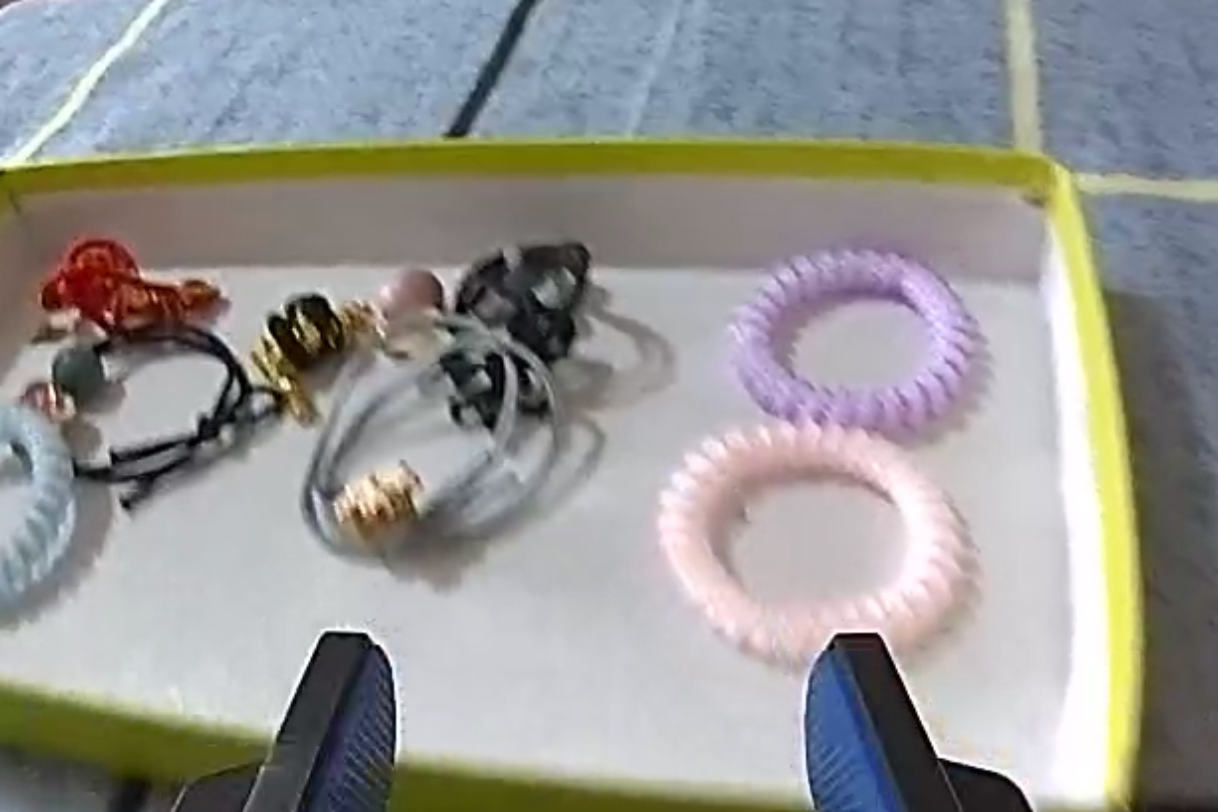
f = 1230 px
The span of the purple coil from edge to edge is 5.2 cm.
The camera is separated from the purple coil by 23.6 cm.
